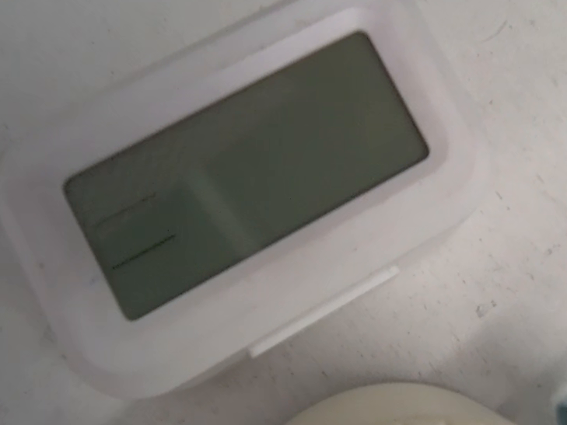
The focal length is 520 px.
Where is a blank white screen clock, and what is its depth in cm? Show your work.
Position in the image: (245, 182)
Endpoints: (36, 294), (455, 85)
Span in pixels = sqrt((455 - 36)^2 + (294 - 85)^2) = 468 px
Physical span: about 10.5 cm
Distance from the camera = focal length * physical span / span in pixels = 520 * 10.5 / 468 = 11.7 cm
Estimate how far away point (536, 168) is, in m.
0.14
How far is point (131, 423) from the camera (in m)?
0.12
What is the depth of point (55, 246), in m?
0.11
